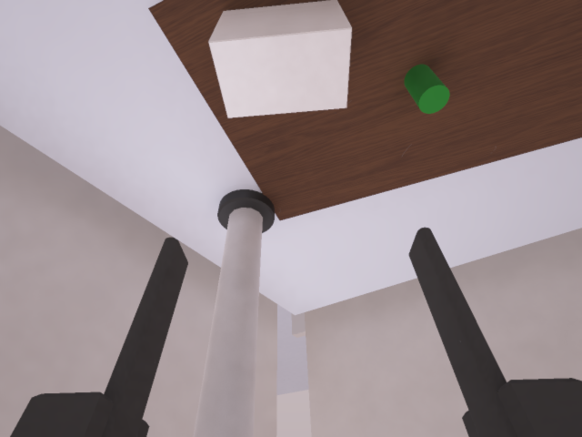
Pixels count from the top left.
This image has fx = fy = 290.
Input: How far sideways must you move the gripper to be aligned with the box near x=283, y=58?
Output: left 0.6cm
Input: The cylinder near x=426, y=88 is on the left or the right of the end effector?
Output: right
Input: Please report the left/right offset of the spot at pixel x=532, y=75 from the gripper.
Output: right 27.3cm
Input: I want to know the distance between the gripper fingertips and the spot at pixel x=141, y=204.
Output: 42.9cm
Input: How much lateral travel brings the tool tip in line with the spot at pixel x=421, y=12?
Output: right 12.7cm
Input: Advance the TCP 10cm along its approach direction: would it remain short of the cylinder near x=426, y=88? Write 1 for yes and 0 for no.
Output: 1
